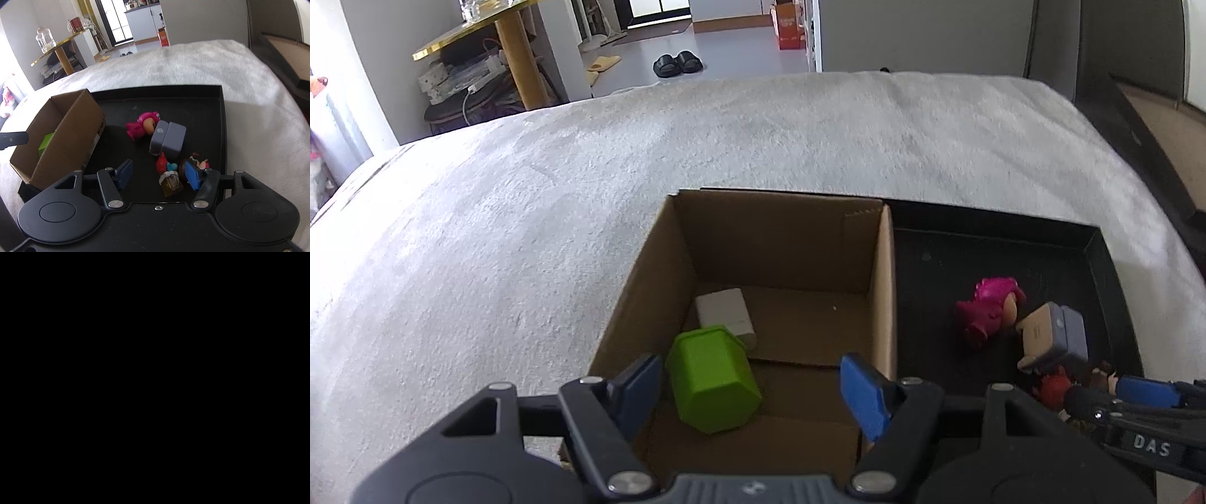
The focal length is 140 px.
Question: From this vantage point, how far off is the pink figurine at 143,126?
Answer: Roughly 24.2 centimetres.

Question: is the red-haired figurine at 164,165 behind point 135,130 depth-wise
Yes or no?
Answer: no

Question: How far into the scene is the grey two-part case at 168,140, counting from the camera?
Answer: Its depth is about 19.8 centimetres.

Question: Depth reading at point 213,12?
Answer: The depth is 103.2 centimetres.

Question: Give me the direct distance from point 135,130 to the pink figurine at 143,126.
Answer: They're about 1.6 centimetres apart.

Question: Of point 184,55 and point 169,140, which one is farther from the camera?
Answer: Point 184,55 is the farther one.

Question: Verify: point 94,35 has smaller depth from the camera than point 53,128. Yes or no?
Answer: no

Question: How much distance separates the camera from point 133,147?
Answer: About 24.8 centimetres from the camera.

